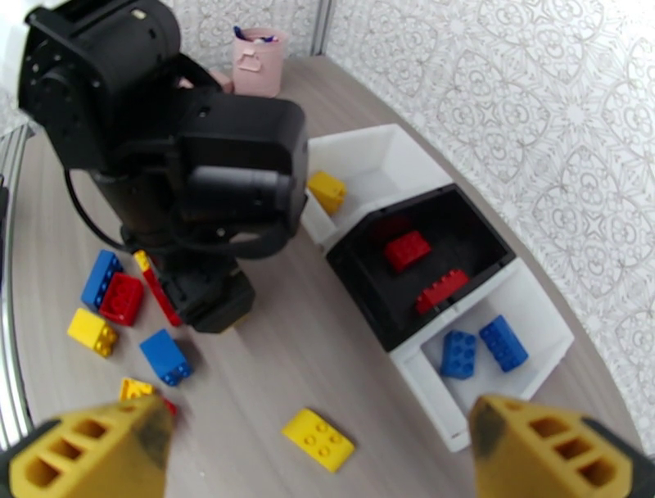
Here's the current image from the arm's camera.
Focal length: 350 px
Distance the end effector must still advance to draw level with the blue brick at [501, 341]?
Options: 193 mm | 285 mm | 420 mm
193 mm
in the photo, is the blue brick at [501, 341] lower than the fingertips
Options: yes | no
no
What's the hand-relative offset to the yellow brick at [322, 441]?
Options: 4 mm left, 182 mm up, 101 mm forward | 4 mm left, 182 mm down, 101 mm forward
4 mm left, 182 mm down, 101 mm forward
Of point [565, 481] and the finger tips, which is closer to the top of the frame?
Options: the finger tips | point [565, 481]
the finger tips
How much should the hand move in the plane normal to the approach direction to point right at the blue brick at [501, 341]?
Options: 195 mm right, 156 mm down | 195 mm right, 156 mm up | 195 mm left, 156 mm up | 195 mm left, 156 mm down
195 mm right, 156 mm down
